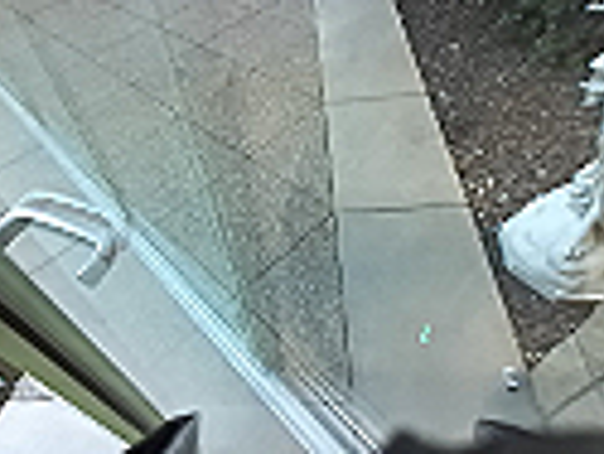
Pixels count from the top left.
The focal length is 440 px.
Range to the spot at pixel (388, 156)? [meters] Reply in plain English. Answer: In camera coordinates, the spot at pixel (388, 156) has a depth of 1.67 m.
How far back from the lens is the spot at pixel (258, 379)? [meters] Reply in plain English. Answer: The spot at pixel (258, 379) appears at a camera distance of 1.27 m.
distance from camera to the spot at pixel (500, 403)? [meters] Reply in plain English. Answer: Measured from the camera, the spot at pixel (500, 403) is 1.15 m away.
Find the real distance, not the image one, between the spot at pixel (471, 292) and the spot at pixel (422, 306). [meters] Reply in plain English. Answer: The Euclidean distance from the spot at pixel (471, 292) to the spot at pixel (422, 306) measures 0.15 m.
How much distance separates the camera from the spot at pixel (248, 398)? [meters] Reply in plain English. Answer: In this image, the depth of the spot at pixel (248, 398) is roughly 1.26 m.
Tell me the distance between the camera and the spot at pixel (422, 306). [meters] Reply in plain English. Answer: Looking through the camera, the spot at pixel (422, 306) is about 1.31 m away.
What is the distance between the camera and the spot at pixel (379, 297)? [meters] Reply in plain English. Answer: The spot at pixel (379, 297) appears at a camera distance of 1.34 m.
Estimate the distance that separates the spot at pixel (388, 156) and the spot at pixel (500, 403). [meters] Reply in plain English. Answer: A straight line from the spot at pixel (388, 156) to the spot at pixel (500, 403) would be 0.91 m long.
